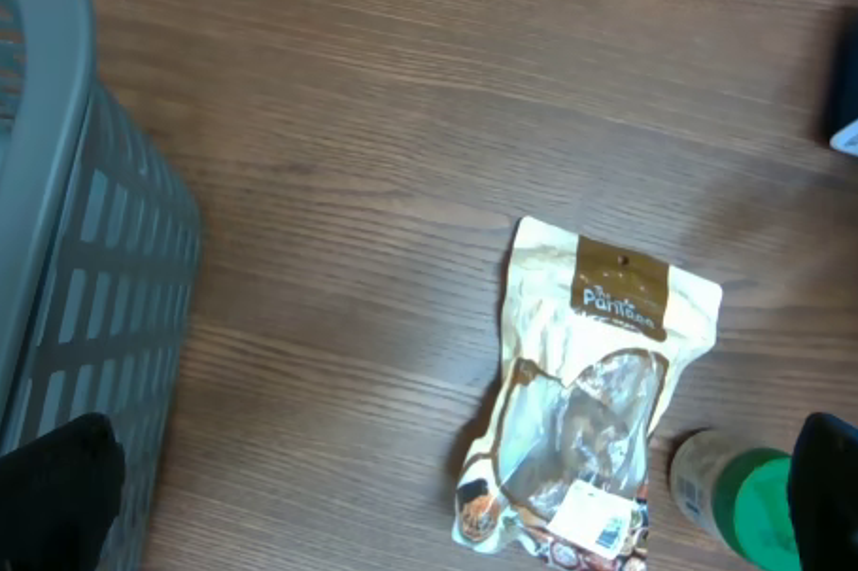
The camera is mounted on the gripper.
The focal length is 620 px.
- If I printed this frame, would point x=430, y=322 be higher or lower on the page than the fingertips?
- Higher
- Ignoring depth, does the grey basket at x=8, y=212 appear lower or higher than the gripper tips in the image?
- Higher
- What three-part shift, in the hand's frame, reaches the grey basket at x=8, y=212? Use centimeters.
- Left by 10.4 cm / up by 1.0 cm / forward by 6.9 cm
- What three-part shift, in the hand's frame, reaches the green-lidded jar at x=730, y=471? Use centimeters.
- Right by 18.1 cm / down by 21.3 cm / forward by 19.2 cm
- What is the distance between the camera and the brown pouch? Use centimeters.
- 41.0 cm
